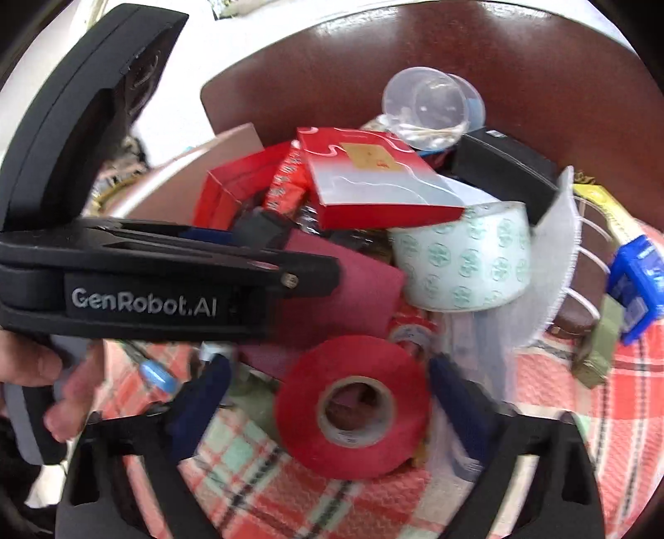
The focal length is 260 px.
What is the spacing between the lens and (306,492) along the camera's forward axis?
0.11 m

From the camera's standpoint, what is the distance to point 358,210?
136 mm

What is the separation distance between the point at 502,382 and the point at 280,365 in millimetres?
111

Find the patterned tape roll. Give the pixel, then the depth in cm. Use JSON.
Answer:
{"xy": [465, 261], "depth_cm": 10.9}

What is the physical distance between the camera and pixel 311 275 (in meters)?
0.11

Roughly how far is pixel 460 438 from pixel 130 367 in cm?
30.3

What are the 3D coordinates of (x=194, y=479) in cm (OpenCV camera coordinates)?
(-9.4, 13.5, 11.8)

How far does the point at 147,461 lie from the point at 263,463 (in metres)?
0.11

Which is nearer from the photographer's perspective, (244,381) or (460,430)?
(460,430)

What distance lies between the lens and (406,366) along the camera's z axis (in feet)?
0.35

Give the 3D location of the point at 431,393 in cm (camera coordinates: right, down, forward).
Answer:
(4.6, 5.1, 10.3)

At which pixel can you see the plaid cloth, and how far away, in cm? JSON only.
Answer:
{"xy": [266, 489], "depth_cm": 11.1}

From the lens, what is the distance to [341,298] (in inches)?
5.18

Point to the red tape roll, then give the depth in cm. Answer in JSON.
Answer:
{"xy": [353, 404], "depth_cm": 11.9}

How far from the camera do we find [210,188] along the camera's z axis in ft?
0.57

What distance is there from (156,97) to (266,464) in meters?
0.84

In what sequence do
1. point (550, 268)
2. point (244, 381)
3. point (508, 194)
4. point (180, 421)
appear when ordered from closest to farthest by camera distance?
point (180, 421) < point (550, 268) < point (244, 381) < point (508, 194)

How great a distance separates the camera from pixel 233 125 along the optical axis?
1.369 ft

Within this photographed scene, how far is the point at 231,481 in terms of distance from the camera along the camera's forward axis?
0.383ft
